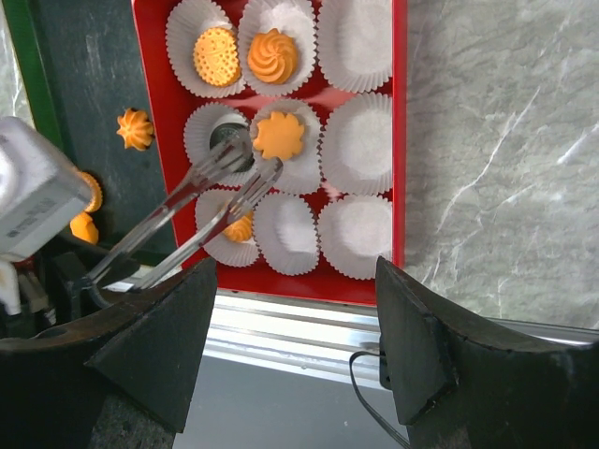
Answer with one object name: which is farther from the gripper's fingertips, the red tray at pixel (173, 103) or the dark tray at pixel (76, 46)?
the dark tray
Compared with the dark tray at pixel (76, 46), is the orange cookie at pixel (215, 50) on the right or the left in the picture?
right
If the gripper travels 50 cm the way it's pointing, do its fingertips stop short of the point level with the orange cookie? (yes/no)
no
